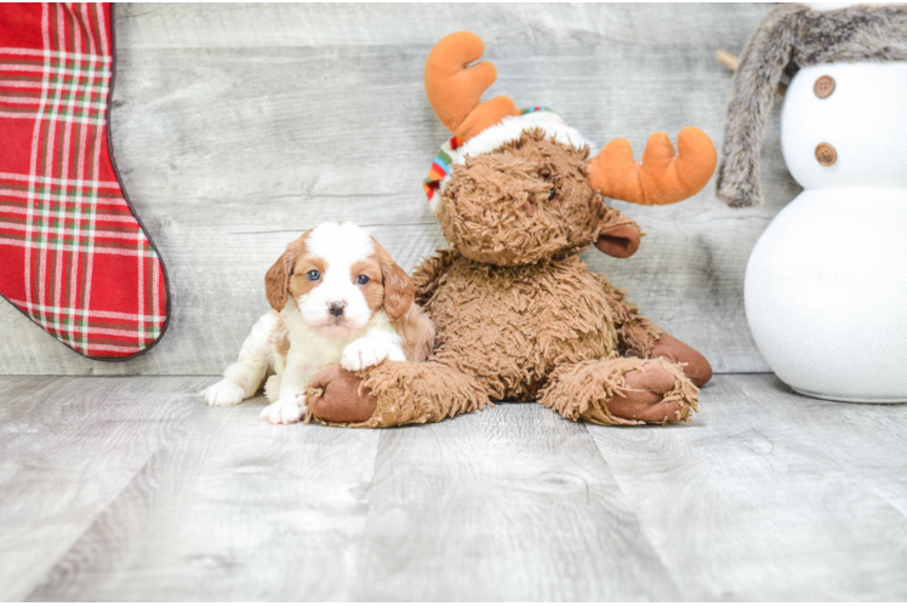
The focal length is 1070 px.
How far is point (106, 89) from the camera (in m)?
1.233
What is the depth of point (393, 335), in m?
1.078
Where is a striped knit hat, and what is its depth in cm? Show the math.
Position in the image: (494, 142)
Opposite edges: (422, 182), (560, 119)
Size in pixels = sqrt((560 - 422)^2 + (182 - 119)^2) = 152 px
Physical size: about 16.3 cm
Distance from the camera = focal length * physical size / size in pixels = 1070 * 16.3 / 152 = 114.7 cm
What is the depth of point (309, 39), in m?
1.257
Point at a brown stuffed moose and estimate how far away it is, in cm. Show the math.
Position in the image: (530, 272)
Opposite edges: (508, 399), (555, 115)
Size in pixels = sqrt((555 - 508)^2 + (399 - 115)^2) = 288 px
Physical size: about 29.8 cm
Distance from the camera = focal length * physical size / size in pixels = 1070 * 29.8 / 288 = 110.7 cm
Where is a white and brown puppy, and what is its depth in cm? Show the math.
Position in the image: (326, 320)
Opposite edges: (210, 405), (397, 264)
Size in pixels = sqrt((397 - 210)^2 + (405 - 264)^2) = 234 px
Physical size: about 23.1 cm
Distance from the camera = focal length * physical size / size in pixels = 1070 * 23.1 / 234 = 105.6 cm
